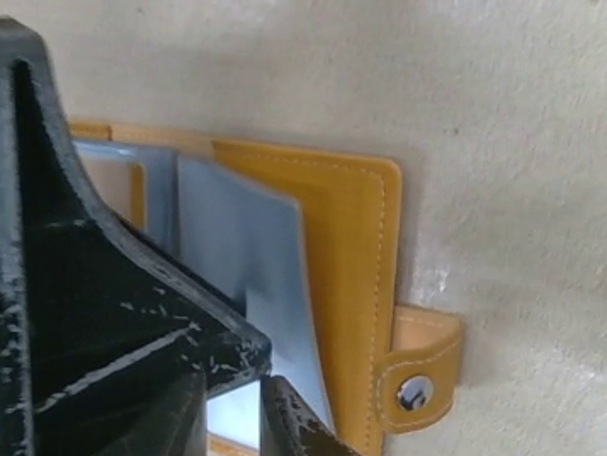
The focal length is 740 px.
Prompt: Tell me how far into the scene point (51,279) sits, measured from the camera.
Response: 0.150 meters

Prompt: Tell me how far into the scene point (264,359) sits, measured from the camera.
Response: 0.204 meters

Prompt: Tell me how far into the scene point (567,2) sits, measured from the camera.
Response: 0.173 meters

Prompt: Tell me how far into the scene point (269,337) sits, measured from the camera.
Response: 0.218 meters

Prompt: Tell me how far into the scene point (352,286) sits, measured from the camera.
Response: 0.207 meters

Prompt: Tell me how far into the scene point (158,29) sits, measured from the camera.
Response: 0.225 meters

